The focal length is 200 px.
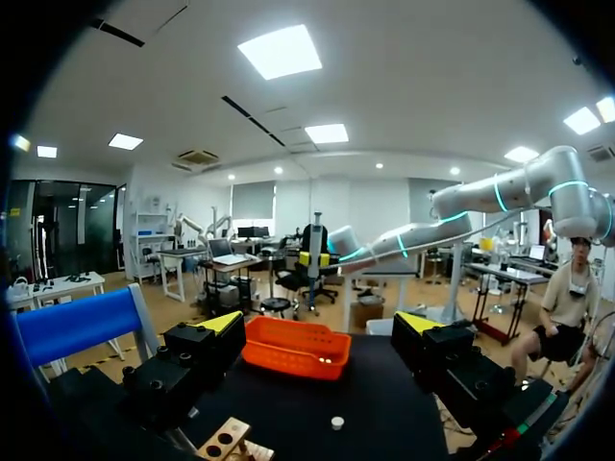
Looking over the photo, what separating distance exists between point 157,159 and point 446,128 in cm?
531.6

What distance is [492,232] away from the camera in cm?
414.3

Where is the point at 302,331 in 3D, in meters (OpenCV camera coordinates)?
(-0.045, 0.271, 0.561)

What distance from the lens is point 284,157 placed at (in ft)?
12.594

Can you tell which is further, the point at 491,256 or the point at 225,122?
the point at 491,256

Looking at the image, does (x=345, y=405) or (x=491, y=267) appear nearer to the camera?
(x=345, y=405)

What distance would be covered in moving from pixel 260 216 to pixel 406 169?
4.219m

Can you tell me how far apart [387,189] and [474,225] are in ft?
8.964

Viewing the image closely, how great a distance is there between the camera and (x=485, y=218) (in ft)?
14.053

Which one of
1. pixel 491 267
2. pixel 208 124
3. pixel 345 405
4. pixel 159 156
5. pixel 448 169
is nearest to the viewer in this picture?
pixel 345 405

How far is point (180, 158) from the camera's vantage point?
3.328 meters

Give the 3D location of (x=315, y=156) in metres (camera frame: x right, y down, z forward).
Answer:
(-0.032, -1.625, 3.706)

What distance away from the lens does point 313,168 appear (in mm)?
4572

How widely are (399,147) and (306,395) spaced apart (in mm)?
3814

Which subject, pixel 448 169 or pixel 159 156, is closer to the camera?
pixel 159 156

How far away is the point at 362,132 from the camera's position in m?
2.788

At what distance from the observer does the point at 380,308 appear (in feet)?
7.120

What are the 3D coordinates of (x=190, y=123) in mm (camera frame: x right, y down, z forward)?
(-1772, -1639, 2101)

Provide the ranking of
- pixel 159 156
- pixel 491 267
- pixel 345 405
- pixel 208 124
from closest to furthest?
1. pixel 345 405
2. pixel 491 267
3. pixel 208 124
4. pixel 159 156

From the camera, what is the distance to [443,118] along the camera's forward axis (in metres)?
1.965

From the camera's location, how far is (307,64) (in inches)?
51.55

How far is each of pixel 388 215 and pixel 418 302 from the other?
2733 mm

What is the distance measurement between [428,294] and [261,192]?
201.31 inches
